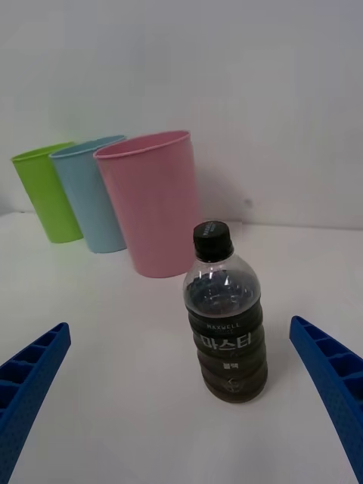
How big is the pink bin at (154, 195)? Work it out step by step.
True span ≈ 26.7 cm
Edge pixels: (139, 136), (174, 274)
Span in pixels = √((174 - 139)² + (274 - 136)²) = 142 px
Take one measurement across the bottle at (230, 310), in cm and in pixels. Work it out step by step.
True span ≈ 6.3 cm
Edge pixels: (188, 315), (261, 308)
Span in pixels = √((261 - 188)² + (315 - 308)²) = 73 px
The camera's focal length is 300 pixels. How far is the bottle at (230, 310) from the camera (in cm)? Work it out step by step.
Distance from the camera = focal length · true span / span in pixels = 300 · 6.3 / 73 = 25.9 cm
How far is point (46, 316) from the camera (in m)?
0.49
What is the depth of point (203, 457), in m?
0.26
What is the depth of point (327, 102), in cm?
46.6
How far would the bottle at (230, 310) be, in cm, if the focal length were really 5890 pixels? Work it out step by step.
Distance from the camera = focal length · true span / span in pixels = 5890 · 6.3 / 73 = 508.3 cm
